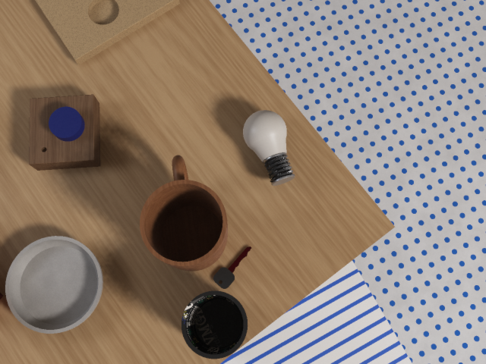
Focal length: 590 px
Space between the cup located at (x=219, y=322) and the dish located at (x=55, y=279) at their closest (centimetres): 8.9
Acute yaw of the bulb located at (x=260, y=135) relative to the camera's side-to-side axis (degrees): 70
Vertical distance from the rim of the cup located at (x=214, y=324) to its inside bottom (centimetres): 7.8
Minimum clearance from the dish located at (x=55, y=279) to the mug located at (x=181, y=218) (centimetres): 5.8
